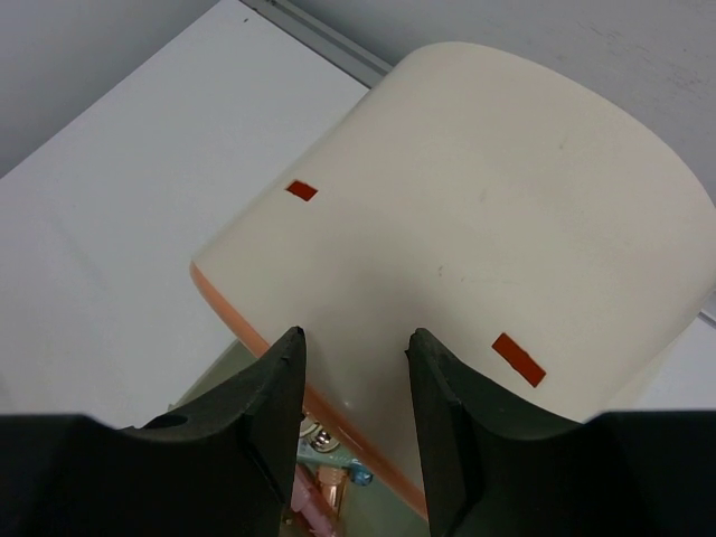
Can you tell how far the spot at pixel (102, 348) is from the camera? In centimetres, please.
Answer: 45.6 cm.
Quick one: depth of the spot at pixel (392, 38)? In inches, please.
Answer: 20.7 in.
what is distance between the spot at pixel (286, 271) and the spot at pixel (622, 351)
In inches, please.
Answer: 5.1 in.
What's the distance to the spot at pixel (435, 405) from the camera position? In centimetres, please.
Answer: 9.9 cm.
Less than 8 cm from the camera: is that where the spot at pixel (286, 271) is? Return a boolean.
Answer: False
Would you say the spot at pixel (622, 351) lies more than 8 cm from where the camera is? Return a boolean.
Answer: True
